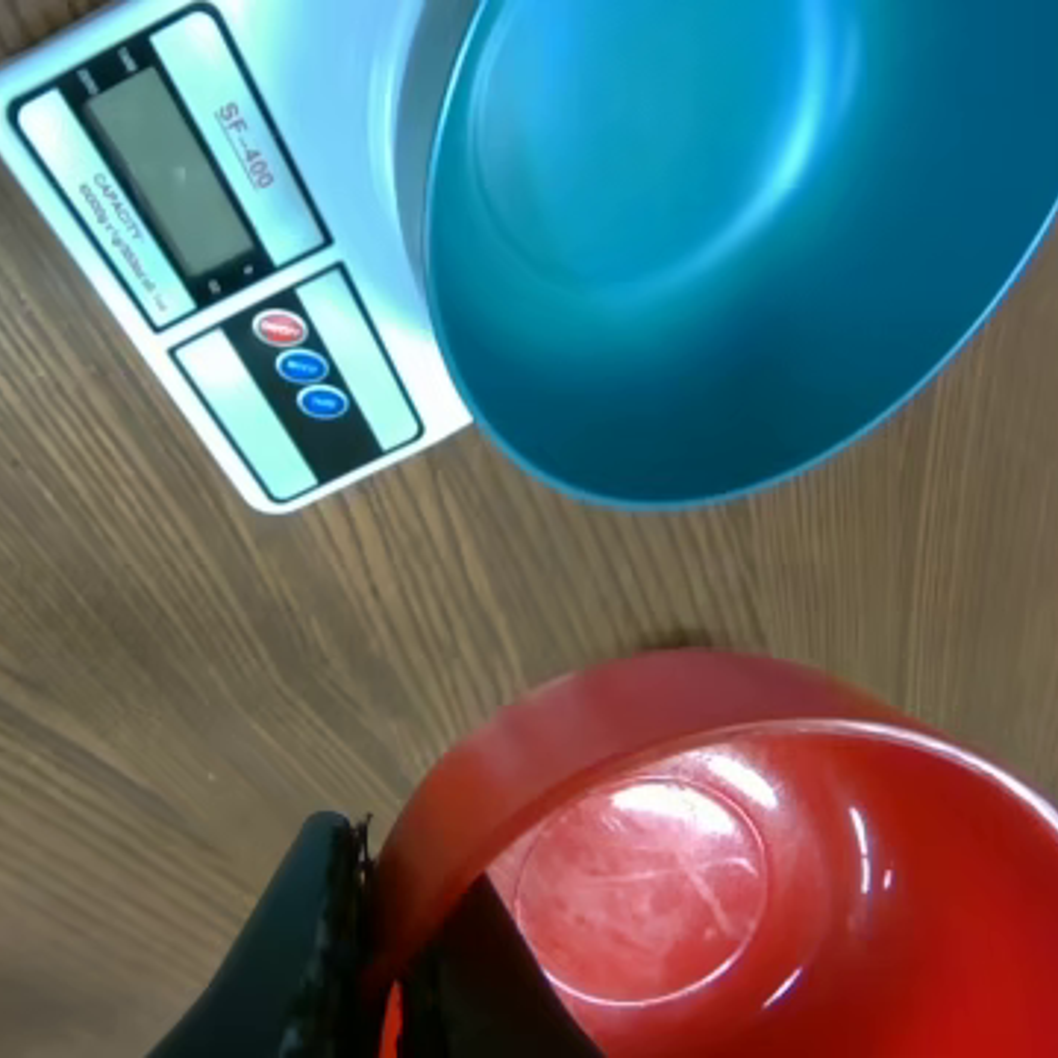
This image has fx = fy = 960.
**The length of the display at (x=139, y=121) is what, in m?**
around 0.048 metres

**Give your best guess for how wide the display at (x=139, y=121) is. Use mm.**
around 20 millimetres

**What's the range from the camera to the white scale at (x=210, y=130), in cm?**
around 23.4 centimetres

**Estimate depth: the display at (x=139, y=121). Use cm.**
around 23.0 centimetres

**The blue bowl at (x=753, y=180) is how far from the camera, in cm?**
around 27.1 centimetres

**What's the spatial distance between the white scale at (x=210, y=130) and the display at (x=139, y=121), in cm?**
around 1.7 centimetres

